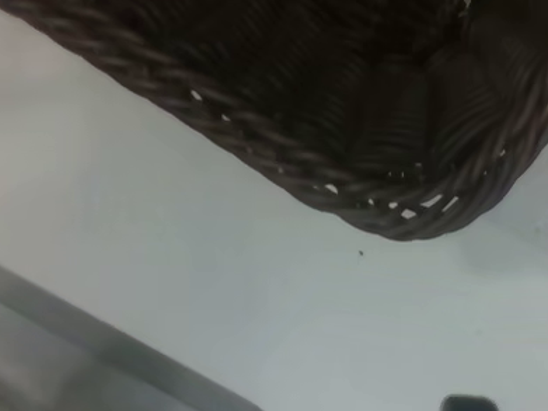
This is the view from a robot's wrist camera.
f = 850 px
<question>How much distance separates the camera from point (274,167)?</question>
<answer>24.8 centimetres.</answer>
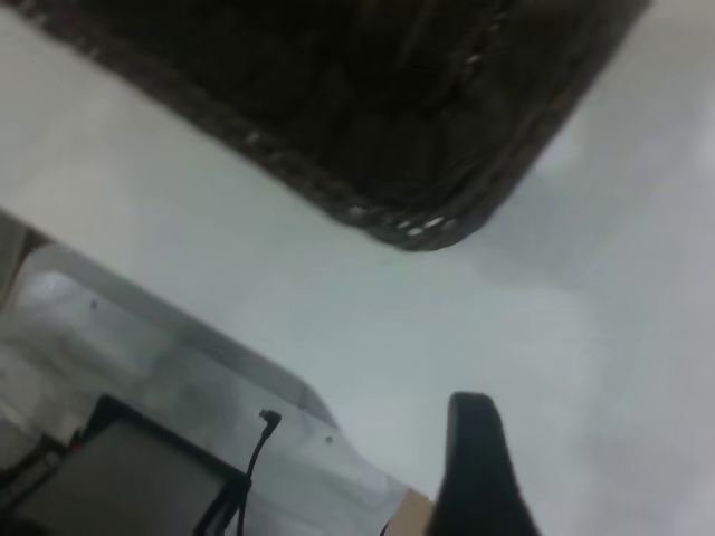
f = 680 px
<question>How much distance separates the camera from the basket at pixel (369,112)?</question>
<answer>30.8 centimetres.</answer>
